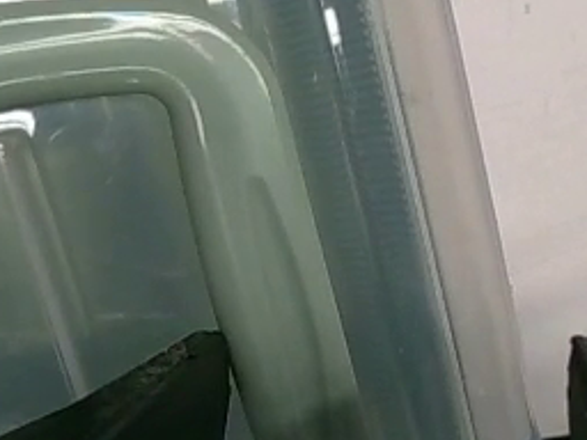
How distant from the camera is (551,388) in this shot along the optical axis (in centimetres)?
44.6

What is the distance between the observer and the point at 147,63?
154mm

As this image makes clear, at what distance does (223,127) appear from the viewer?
0.16m

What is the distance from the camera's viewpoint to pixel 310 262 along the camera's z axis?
16.2 centimetres

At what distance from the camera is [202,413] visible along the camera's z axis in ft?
0.45

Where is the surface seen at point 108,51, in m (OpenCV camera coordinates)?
(-0.029, -0.027, 0.152)

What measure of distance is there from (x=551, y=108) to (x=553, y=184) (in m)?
0.04

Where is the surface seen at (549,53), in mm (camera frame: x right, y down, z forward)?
(126, -82, 434)

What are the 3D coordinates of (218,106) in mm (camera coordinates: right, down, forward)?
(-12, -19, 157)

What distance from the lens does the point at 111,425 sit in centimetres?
10.4

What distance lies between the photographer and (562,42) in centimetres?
43.7

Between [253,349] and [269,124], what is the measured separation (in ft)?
0.13

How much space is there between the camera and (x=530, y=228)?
43.5 centimetres

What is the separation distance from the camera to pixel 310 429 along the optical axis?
0.16m
